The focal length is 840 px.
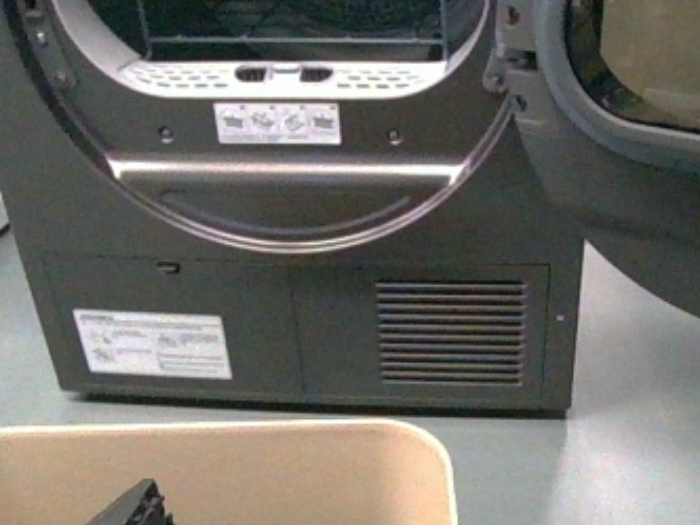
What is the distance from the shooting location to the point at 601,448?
2.876 ft

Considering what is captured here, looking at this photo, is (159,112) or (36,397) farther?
(36,397)

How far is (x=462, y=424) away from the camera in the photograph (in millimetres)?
940

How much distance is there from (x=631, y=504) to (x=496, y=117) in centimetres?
39.9

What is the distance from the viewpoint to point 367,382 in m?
0.950

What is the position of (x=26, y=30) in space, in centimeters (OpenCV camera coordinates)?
(-30.3, -21.8, 83.3)

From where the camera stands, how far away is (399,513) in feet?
1.994

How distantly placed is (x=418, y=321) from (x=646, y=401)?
0.290m

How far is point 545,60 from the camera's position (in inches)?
25.64

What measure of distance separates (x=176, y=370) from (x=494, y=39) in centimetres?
52.6

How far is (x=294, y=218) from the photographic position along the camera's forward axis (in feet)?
2.839

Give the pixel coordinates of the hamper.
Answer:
(176,488)

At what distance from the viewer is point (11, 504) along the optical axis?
0.604m

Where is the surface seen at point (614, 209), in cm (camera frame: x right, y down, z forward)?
(23.0, -4.6, 71.4)

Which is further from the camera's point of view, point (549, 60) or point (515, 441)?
point (515, 441)

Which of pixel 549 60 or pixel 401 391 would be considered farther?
pixel 401 391

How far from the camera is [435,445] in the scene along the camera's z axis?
0.562 metres

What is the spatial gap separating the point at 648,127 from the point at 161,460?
0.441 meters
